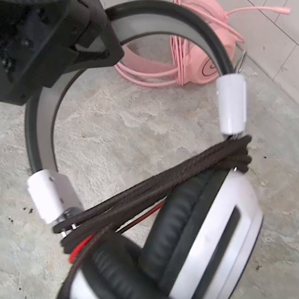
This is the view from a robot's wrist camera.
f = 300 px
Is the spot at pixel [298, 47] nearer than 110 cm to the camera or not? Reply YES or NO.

YES

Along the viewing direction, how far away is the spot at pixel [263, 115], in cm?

~55.3 cm

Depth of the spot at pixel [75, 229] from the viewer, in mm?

~194 mm

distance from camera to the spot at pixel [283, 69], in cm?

~60.4 cm

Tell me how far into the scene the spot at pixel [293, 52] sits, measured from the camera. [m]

~0.576 m

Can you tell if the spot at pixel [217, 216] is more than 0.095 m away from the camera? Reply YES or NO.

YES

